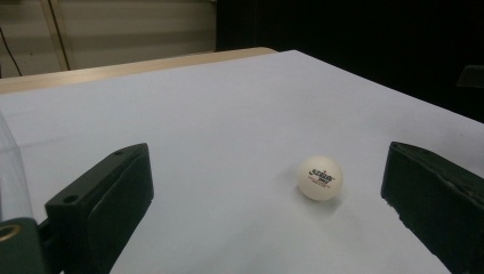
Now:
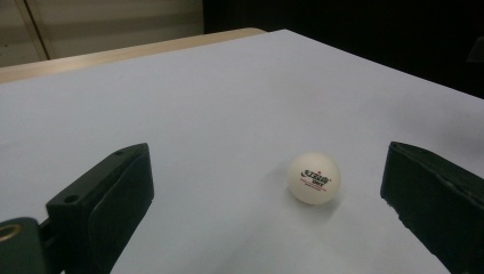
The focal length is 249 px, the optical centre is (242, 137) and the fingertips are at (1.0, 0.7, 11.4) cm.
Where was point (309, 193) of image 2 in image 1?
[316, 189]
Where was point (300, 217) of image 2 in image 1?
[306, 212]
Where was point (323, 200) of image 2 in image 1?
[328, 196]
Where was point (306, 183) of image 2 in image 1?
[313, 180]
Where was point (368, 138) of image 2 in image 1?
[369, 148]
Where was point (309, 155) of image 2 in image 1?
[316, 157]
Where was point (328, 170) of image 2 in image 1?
[332, 170]
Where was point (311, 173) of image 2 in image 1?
[317, 172]
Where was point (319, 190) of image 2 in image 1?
[324, 186]
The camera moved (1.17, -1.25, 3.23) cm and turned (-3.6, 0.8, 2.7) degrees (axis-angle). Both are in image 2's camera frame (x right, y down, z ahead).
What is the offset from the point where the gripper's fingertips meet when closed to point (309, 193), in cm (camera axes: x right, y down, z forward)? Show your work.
Same point in image 1: (316, 189)
Lens distortion: small
Corrected for the turn = (316, 189) rotated by (3.6, -0.8, -2.7) degrees = (313, 169)
Parallax in y = 169 - 193 = -24 px
Pixels from centre = 169 - 137 = 32 px
Depth = (focal length · move down - pixels from centre · move ahead) / parallax = (249 · (-1.25) - 32 · 3.23) / (-24) = (-311.25 - 103.36) / (-24) = -414.61 / (-24) = 17.3 cm
Right of the camera = (x - centre x) · depth / focal length = (309 - 242) · 17.3 / 249 = 4.7 cm
Down from the camera = (y - centre y) · depth / focal length = (193 - 137) · 17.3 / 249 = 3.9 cm
From the fingertips = (right, down, depth) - fingertips = (4.7, 3.9, 17.3) - (1.0, 0.7, 11.4) = (3.7, 3.2, 5.9) cm
Between the fingers? no
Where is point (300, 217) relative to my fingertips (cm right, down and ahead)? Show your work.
Same point in image 1: (306, 212)
Lens distortion: small
Corrected for the turn = (306, 212) rotated by (3.6, -0.8, -2.7) degrees = (304, 192)
Parallax in y = 192 - 217 = -25 px
Pixels from centre = 192 - 137 = 55 px
Depth = (focal length · move down - pixels from centre · move ahead) / parallax = (249 · (-1.25) - 55 · 3.23) / (-25) = (-311.25 - 177.65) / (-25) = -488.9 / (-25) = 19.6 cm
Right of the camera = (x - centre x) · depth / focal length = (300 - 242) · 19.6 / 249 = 4.6 cm
Down from the camera = (y - centre y) · depth / focal length = (217 - 137) · 19.6 / 249 = 6.3 cm
From the fingertips = (right, down, depth) - fingertips = (4.6, 6.3, 19.6) - (1.0, 0.7, 11.4) = (3.6, 5.6, 8.2) cm
Between the fingers? no
